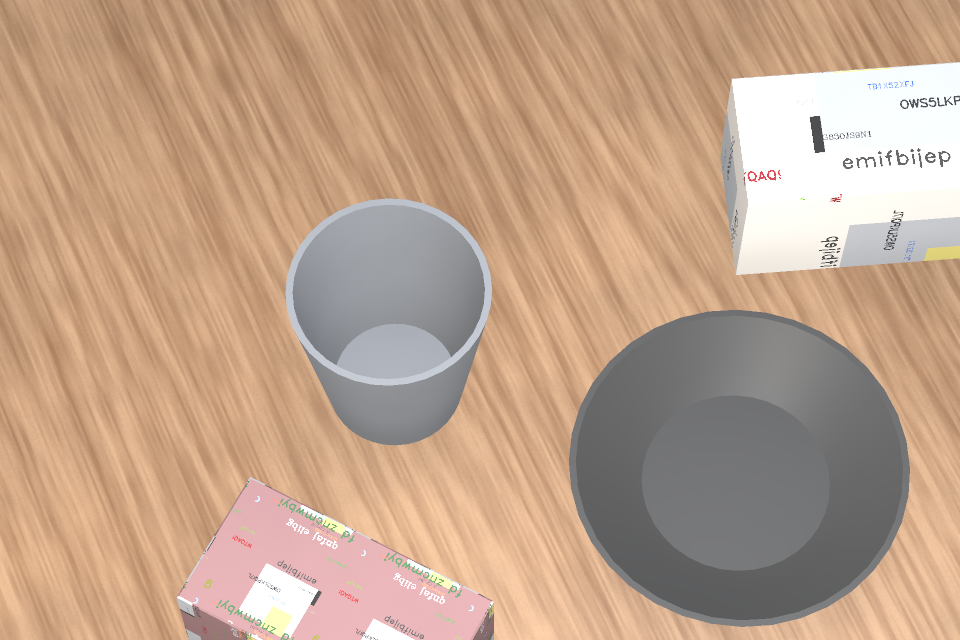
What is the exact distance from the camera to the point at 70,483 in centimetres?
132.0

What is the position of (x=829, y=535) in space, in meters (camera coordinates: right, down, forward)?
(0.153, 0.094, 1.301)

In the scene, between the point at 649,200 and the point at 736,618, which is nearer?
the point at 736,618

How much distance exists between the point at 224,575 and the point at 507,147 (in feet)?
0.90

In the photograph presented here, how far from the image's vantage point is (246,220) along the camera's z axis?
1373mm

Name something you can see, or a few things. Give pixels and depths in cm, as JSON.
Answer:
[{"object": "plate", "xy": [739, 468], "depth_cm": 131.7}]

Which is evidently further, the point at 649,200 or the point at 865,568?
the point at 649,200

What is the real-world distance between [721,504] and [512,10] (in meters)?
0.27

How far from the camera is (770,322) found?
1.32 metres

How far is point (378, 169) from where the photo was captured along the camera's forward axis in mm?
1384

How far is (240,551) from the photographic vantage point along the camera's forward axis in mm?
1228

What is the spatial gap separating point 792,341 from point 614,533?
0.397ft

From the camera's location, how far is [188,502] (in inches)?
51.80

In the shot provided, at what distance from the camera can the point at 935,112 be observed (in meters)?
1.31

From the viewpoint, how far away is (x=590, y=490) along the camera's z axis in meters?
1.30

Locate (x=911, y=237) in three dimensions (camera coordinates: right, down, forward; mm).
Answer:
(194, -37, 1339)

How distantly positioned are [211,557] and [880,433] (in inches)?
11.88
